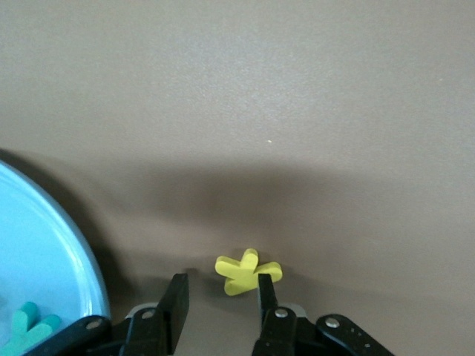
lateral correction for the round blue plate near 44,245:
Left.
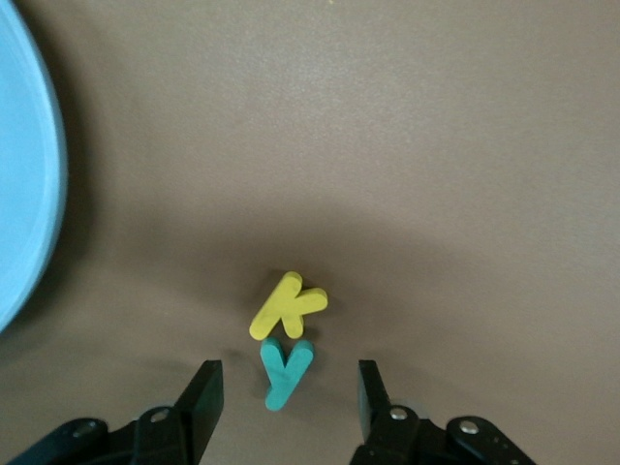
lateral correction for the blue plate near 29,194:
Left.
